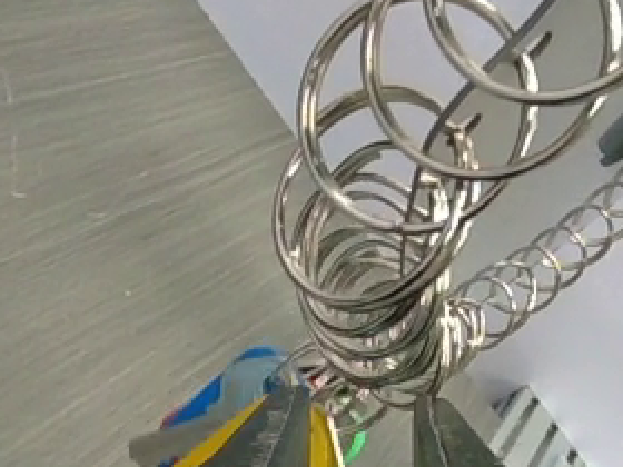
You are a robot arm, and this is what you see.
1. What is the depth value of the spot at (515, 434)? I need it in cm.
71.9
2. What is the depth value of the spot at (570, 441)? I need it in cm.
76.8
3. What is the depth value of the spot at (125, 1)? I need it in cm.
68.1
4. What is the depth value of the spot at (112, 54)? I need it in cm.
63.6
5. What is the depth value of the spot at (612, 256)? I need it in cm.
70.2
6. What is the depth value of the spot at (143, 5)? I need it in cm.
69.5
